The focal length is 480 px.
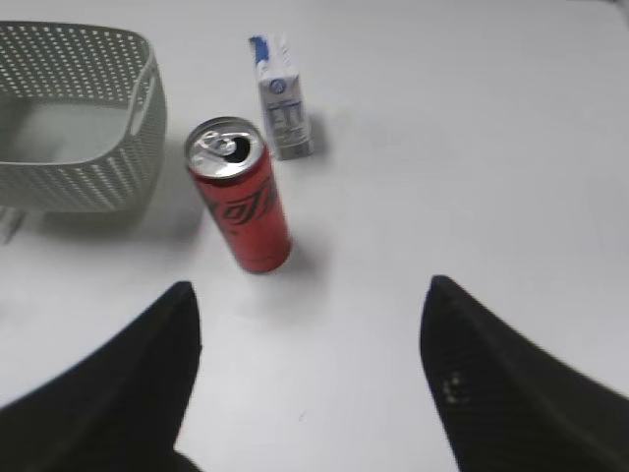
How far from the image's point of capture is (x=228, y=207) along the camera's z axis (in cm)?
33.3

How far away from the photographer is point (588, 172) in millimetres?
445

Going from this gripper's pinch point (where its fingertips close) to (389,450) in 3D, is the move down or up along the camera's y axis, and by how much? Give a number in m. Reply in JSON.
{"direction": "down", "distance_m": 0.135}

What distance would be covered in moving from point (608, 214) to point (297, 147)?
284mm

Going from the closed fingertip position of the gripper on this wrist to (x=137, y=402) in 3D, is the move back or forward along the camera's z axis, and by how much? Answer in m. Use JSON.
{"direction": "back", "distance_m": 0.041}

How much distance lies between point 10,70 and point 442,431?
0.516 m

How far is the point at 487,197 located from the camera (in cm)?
44.0

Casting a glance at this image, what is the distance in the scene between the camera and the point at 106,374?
3.08 inches

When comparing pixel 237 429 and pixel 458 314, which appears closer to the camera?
pixel 458 314

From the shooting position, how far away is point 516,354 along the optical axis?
0.084 meters

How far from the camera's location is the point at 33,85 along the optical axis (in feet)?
1.652

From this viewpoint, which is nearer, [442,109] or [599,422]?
[599,422]

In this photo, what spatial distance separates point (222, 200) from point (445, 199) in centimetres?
21.7

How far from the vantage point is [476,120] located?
0.494m

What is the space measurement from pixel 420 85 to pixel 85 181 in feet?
1.151

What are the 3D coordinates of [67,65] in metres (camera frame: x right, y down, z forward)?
(-0.249, -0.152, 0.486)

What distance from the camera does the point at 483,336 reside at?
0.090 m

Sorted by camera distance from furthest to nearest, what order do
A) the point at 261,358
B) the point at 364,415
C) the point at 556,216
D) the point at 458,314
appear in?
the point at 556,216
the point at 261,358
the point at 364,415
the point at 458,314

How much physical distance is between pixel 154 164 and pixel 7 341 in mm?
193

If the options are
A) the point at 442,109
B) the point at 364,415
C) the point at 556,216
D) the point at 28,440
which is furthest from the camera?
the point at 442,109

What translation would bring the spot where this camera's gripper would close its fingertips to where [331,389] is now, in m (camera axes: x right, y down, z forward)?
(0.012, 0.102, 0.239)

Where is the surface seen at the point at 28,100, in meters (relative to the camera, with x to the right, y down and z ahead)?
(-0.304, -0.124, 0.515)

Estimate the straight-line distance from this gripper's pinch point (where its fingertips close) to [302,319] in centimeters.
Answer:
27.7

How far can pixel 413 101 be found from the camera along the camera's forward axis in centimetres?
51.8

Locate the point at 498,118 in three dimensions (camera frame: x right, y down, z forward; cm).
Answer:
(18.5, -10.1, 49.3)

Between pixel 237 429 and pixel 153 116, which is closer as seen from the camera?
pixel 237 429

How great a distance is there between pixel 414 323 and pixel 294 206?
15.4 centimetres
